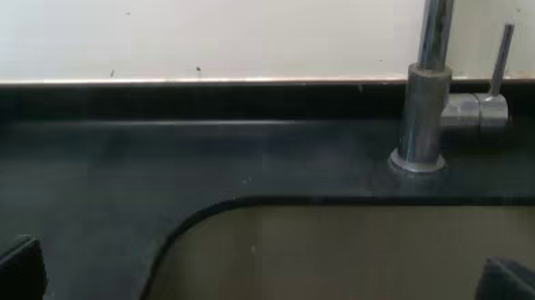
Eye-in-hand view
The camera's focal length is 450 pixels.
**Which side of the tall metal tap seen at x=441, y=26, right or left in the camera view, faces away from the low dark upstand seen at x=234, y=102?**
right

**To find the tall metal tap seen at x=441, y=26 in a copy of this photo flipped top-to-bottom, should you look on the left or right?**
right

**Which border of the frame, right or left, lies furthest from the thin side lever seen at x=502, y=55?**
left

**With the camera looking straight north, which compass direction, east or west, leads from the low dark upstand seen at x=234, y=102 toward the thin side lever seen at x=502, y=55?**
east

